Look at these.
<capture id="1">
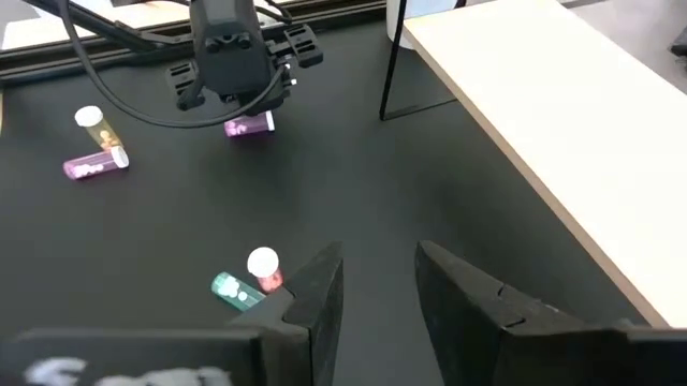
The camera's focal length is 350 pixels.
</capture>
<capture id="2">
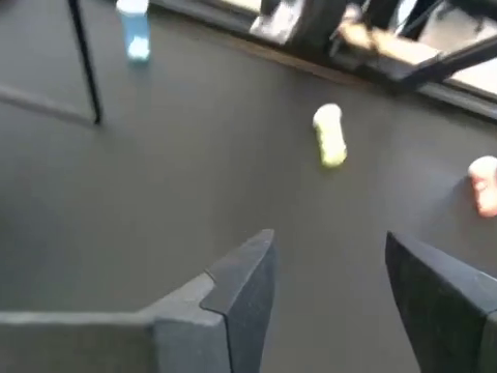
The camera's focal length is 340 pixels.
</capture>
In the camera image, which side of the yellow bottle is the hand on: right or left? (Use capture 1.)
Right
